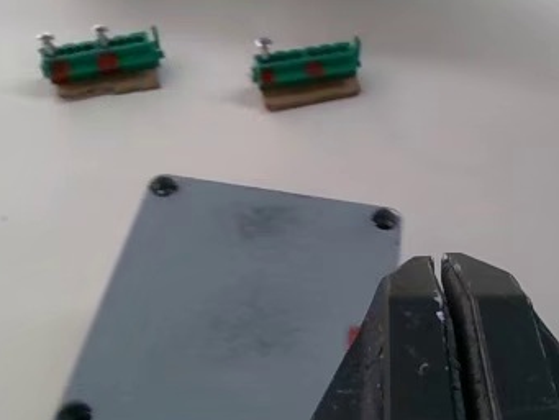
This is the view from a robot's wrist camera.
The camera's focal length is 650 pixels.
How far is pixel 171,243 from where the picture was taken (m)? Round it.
0.17 meters
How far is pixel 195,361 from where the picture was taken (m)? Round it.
0.14 meters
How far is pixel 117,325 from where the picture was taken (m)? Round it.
0.15 meters
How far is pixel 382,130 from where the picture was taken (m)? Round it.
0.27 meters
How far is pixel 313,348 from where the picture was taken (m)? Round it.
0.15 meters
